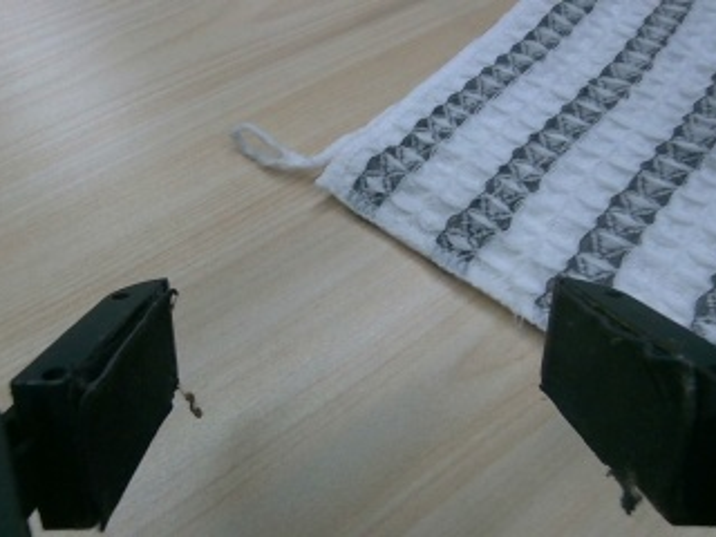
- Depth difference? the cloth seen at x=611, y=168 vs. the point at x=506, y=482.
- 5.3 centimeters
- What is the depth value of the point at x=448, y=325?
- 14.0 centimeters
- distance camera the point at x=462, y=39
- 21.1 centimeters
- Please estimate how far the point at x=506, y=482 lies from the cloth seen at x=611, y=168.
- 11.3 centimeters
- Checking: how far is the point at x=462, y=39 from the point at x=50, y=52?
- 17.7 centimeters
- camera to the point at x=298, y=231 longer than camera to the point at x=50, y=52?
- no
